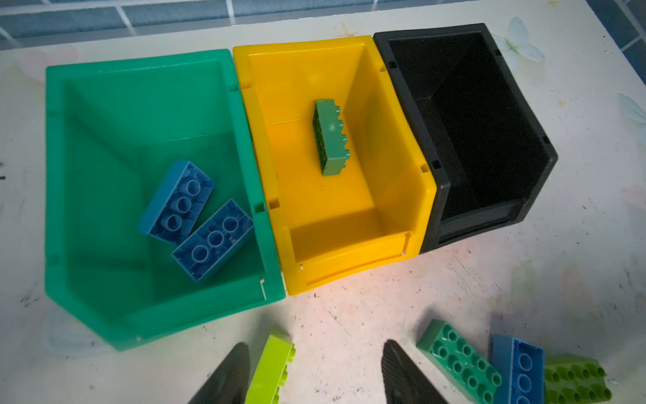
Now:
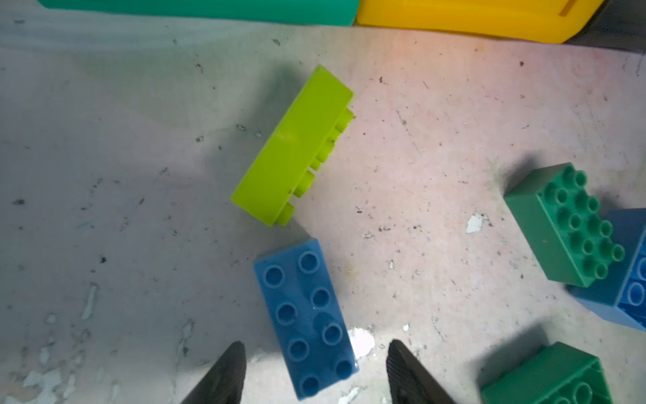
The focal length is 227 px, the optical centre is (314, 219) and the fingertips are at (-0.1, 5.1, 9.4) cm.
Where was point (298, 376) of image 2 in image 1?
out of view
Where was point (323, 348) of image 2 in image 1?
out of view
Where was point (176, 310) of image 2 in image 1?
out of view
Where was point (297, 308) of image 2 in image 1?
out of view
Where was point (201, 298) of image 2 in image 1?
out of view
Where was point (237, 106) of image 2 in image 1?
[229, 344]
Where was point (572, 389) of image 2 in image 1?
out of view
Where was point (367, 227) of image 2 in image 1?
[325, 400]
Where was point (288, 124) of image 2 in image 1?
[258, 377]
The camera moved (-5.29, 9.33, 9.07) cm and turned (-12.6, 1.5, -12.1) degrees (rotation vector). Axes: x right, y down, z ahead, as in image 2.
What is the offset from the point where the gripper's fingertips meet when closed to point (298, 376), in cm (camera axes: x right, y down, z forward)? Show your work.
In image 1: out of view, so can't triangulate
Depth by eye ≈ 10.4 cm
Right of the camera ≈ -0.7 cm
Down from the camera ≈ 6.7 cm
From the fingertips = (right, down, depth) - fingertips = (-0.7, 6.7, 10.4) - (-0.1, 5.1, 9.4) = (-0.6, 1.6, 1.0) cm
Would closing now pinch that exact spot? no
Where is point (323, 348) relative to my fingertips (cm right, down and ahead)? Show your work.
In image 1: out of view, so can't triangulate
Depth by eye ≈ 10.6 cm
Right of the camera ≈ 0.4 cm
Down from the camera ≈ 5.6 cm
From the fingertips = (right, down, depth) - fingertips = (0.4, 5.6, 10.6) - (-0.1, 5.1, 9.4) = (0.5, 0.5, 1.2) cm
Would closing now pinch that exact spot? maybe
